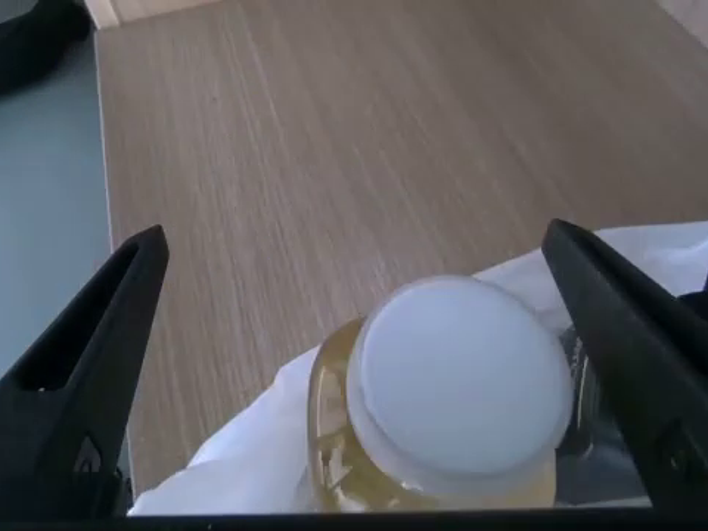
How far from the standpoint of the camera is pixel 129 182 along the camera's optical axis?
0.290 meters

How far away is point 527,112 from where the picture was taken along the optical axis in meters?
0.325

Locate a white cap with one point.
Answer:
(457,375)

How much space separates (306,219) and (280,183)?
1.22 inches

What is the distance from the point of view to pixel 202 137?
30.8 centimetres

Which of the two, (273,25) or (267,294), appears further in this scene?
(273,25)

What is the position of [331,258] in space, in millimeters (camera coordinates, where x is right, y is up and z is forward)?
(-13, 4, 267)

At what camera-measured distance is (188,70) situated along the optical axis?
33.9 cm

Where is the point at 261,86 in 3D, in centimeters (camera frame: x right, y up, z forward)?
(-6.5, 12.6, 33.2)

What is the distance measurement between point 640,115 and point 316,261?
0.236 meters

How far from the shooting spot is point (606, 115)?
32.5 cm

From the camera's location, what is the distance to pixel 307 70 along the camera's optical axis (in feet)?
1.119

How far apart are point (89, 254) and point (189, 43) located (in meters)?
0.741

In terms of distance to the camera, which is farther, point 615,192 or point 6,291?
point 6,291

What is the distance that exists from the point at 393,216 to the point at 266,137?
10.0cm

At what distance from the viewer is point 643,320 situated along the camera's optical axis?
8.8cm

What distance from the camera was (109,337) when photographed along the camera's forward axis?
83 mm

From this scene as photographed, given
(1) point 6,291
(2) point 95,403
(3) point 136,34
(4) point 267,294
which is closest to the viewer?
(2) point 95,403

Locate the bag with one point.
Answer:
(686, 252)
